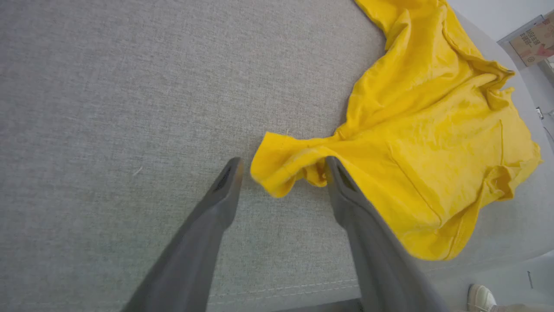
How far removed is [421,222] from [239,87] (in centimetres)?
16.9

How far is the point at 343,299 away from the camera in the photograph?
15.9 centimetres

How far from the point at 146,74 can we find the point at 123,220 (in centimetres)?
8.5

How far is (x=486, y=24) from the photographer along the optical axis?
1127 mm

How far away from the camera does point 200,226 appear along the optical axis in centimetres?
6.9

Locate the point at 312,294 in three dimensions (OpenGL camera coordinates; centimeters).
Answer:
(2.6, -10.7, -15.1)

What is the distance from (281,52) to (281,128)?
62 millimetres

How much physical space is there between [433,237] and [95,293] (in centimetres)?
26.0

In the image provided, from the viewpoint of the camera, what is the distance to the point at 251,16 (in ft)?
0.535

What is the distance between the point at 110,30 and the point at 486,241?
41.0 cm

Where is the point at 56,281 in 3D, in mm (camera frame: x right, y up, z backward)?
(-112, -68, -99)

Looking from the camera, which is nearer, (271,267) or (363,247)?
(363,247)

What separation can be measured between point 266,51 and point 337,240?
0.508 ft

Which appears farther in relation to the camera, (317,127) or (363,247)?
(317,127)

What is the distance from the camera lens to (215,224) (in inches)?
2.89

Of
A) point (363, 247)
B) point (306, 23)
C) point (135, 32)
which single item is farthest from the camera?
point (306, 23)

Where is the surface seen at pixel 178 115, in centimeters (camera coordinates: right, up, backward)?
(-6.0, 2.0, -12.9)

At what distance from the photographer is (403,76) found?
20.3 centimetres

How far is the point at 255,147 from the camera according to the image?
14.4 cm

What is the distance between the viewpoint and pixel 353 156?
16.0cm

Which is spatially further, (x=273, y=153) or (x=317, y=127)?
(x=317, y=127)

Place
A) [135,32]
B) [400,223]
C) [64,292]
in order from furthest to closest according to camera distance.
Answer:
[400,223], [135,32], [64,292]

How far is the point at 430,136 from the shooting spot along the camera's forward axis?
0.658 feet
